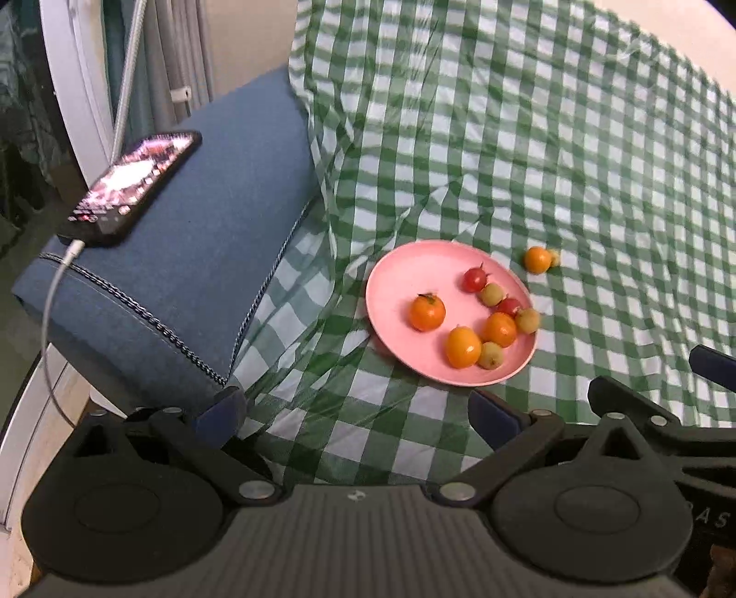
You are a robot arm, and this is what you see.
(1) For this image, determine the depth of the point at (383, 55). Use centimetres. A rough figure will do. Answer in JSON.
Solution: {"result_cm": 49}
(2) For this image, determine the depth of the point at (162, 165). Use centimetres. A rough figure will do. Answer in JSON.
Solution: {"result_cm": 24}
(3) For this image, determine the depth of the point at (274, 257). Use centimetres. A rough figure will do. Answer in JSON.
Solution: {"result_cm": 36}
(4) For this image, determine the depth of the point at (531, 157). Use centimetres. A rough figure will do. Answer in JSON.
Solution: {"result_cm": 52}
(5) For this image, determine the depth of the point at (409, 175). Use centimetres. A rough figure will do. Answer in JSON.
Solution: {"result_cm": 53}
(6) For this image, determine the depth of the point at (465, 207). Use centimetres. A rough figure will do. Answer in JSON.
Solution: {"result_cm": 51}
